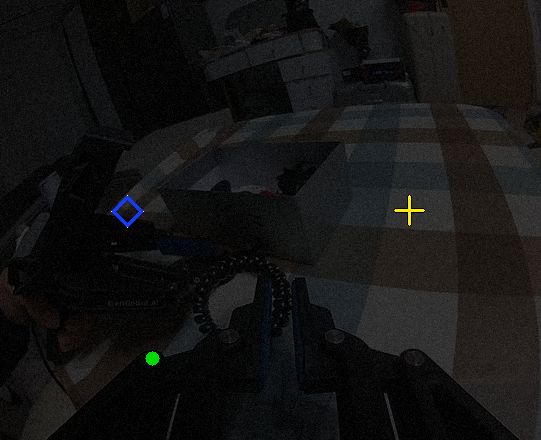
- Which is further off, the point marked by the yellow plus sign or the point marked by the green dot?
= point marked by the yellow plus sign
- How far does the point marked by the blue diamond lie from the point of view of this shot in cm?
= 43.8
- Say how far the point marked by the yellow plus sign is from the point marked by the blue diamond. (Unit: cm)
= 45.7
